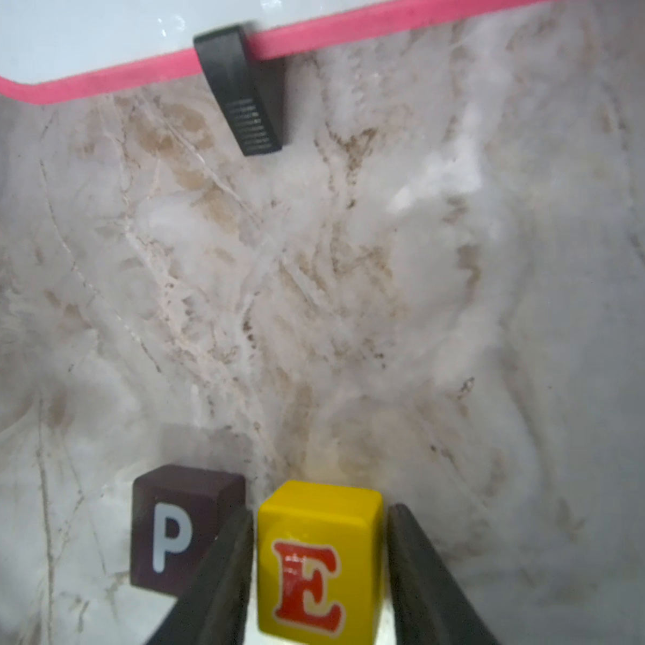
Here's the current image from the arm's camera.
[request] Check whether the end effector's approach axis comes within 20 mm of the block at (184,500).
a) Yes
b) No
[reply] b
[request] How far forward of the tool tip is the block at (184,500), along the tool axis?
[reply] 0.008 m
